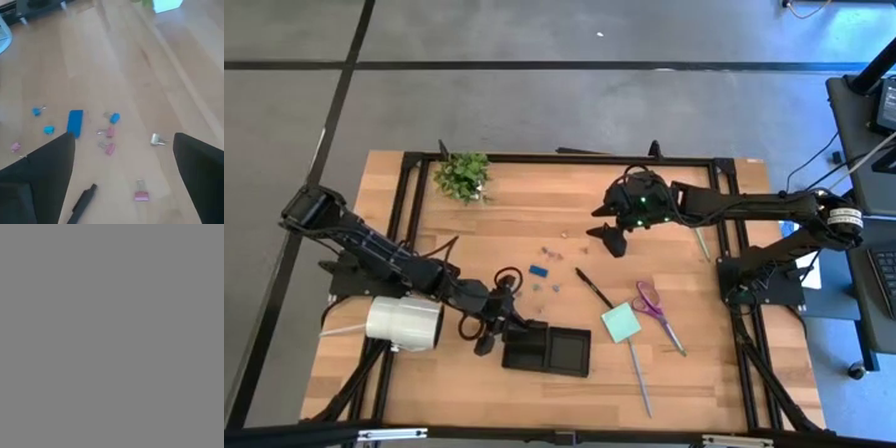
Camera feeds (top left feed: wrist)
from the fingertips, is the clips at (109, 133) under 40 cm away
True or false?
True
